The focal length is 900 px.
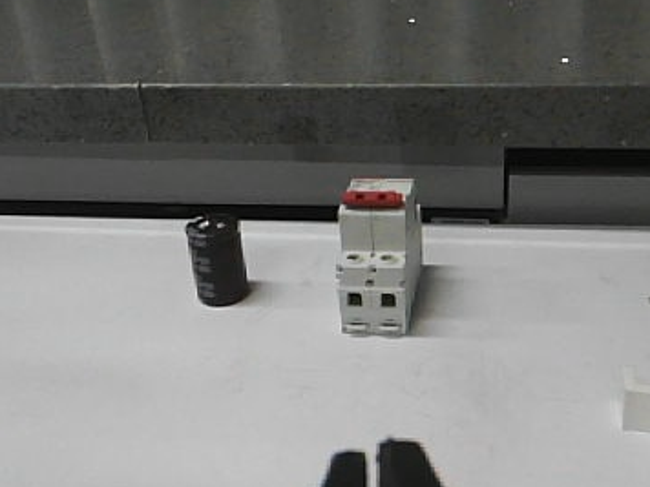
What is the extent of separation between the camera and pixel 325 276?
533mm

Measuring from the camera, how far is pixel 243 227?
60.0 centimetres

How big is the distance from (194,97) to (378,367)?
219 millimetres

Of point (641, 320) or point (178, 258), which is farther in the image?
point (178, 258)

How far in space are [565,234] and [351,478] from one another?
0.479m

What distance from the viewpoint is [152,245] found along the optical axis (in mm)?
589

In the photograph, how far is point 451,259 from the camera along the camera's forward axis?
539 mm

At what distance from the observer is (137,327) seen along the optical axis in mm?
498

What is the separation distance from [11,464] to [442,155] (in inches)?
12.32

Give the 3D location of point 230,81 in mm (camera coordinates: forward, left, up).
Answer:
(562, 58, 100)

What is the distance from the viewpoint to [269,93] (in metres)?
0.551

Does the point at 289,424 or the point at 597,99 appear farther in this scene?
the point at 597,99

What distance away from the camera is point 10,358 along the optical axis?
48.2 cm

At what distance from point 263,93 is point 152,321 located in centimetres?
15.4

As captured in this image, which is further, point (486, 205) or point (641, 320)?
point (486, 205)

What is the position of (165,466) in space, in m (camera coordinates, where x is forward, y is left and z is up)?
(0.393, 0.069, -0.097)

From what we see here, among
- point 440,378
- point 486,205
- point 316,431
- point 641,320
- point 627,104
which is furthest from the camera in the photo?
point 486,205

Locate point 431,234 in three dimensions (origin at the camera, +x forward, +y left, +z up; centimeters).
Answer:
(57.1, -6.8, 0.6)

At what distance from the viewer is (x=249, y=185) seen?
1.999 ft

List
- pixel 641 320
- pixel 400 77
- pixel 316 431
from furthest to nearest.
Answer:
pixel 400 77 > pixel 641 320 > pixel 316 431

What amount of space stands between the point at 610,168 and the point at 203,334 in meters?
0.272

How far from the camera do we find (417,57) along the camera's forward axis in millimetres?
586

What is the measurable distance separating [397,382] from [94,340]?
0.170m
